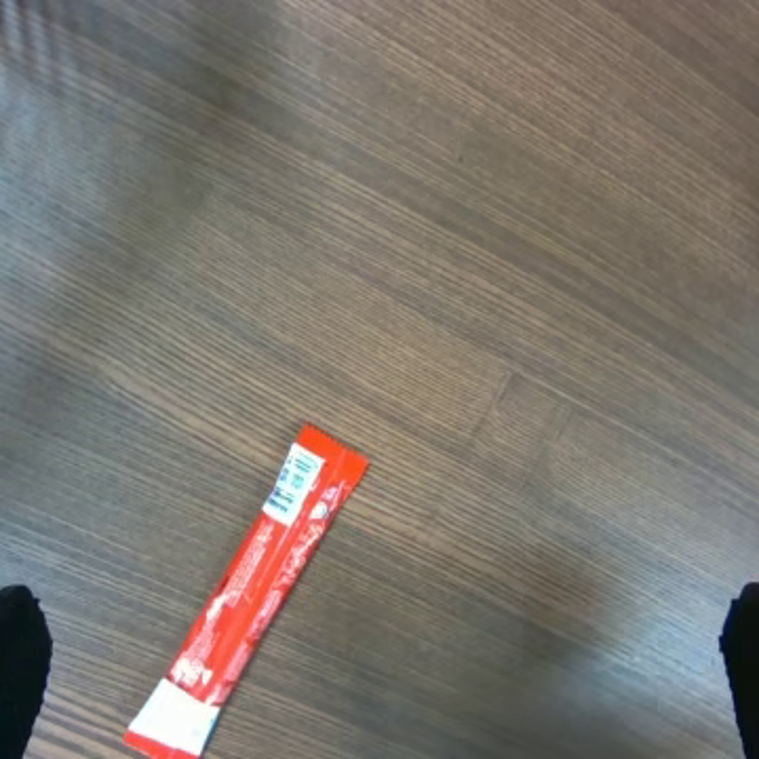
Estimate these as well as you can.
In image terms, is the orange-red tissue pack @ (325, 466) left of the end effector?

Yes

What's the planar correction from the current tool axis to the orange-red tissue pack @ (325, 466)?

Left 1.1 inches, down 4.0 inches

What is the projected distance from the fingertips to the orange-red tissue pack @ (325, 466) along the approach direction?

7.7 inches

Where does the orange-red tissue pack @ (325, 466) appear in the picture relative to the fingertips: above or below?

Above

